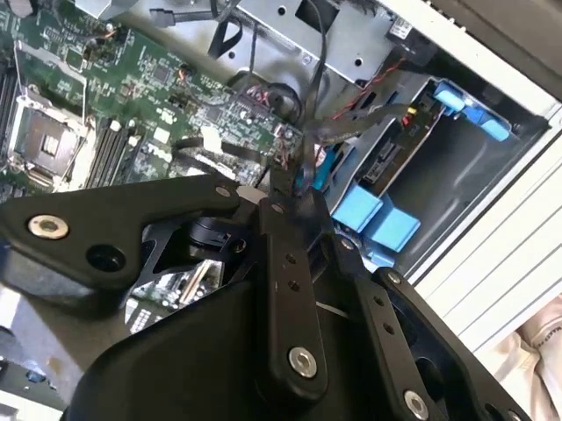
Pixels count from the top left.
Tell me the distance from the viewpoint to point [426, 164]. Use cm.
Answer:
The depth is 28.1 centimeters.
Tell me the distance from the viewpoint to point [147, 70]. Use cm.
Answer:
The depth is 31.6 centimeters.
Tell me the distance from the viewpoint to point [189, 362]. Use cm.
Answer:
The depth is 6.2 centimeters.
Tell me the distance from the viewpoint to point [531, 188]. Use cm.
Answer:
The depth is 36.9 centimeters.
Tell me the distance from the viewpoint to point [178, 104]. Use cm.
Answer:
The depth is 32.8 centimeters.
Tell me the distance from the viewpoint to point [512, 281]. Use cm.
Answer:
The depth is 42.1 centimeters.
